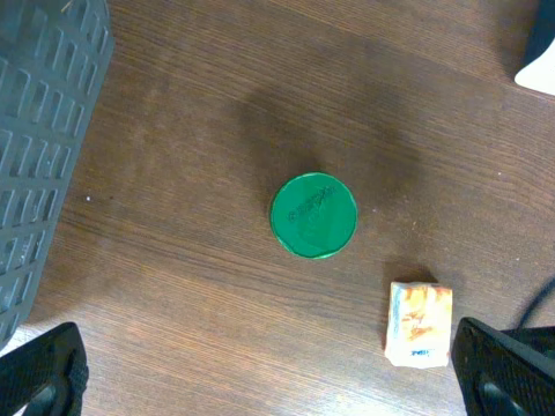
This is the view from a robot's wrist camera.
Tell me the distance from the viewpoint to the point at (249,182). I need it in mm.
approximately 365 mm
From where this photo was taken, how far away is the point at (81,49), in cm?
approximately 28.3 cm
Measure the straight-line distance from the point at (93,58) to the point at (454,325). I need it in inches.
approximately 16.5 in
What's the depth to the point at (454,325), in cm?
approximately 37.7 cm
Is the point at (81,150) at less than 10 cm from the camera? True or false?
false
